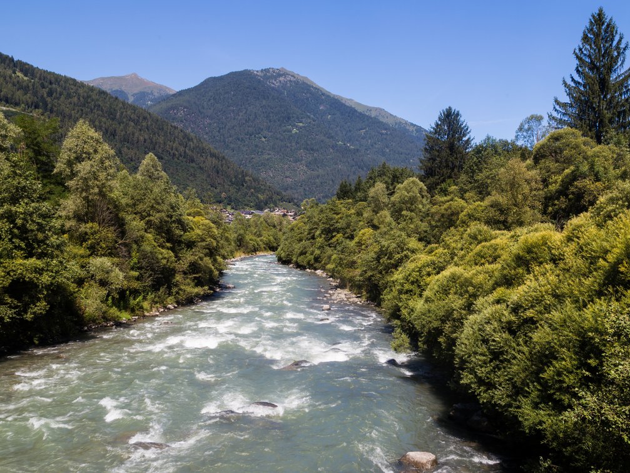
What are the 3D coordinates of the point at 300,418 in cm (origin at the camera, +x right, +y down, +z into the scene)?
(-80, 1010, 2155)

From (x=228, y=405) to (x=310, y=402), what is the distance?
4.90 m

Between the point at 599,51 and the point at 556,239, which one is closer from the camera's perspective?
the point at 556,239

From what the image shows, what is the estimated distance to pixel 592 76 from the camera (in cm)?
5553

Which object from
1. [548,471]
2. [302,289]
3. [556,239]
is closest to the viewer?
[548,471]

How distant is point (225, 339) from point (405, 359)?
53.0 feet

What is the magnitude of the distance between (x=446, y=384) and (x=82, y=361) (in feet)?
86.9

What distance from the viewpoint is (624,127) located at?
180ft

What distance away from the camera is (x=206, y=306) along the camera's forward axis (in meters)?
51.1

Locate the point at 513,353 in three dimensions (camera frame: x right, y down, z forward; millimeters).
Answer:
(8862, 5236, 17211)

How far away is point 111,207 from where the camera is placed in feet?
144

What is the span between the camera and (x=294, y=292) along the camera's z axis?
202 ft

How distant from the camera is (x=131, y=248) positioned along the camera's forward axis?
4606 cm

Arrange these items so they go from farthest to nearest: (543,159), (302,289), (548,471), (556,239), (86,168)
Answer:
(302,289) → (543,159) → (86,168) → (556,239) → (548,471)

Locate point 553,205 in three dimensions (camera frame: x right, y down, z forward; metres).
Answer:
(25.35, -3.30, 40.81)

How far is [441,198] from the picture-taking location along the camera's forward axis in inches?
2465

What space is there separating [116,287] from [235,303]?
54.9 feet

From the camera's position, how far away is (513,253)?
78.1ft

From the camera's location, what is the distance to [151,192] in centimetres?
5282

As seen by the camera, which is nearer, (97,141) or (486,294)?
(486,294)

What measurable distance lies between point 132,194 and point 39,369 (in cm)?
2869

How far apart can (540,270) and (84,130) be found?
47145mm

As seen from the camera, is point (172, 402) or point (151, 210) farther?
point (151, 210)
